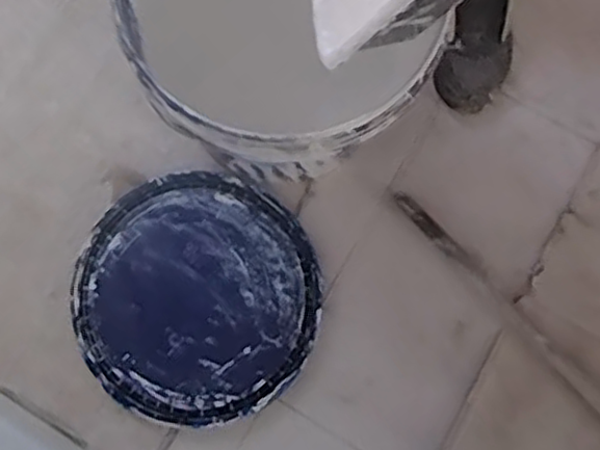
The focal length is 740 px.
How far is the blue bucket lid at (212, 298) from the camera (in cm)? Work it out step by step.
Edges: (196, 170), (196, 427)
Actual span ≈ 33.1 cm
Span in the image = 427 - 170 = 257 px
Distance from the camera = focal length × actual span / span in the image = 740 × 33.1 / 257 = 95.3 cm
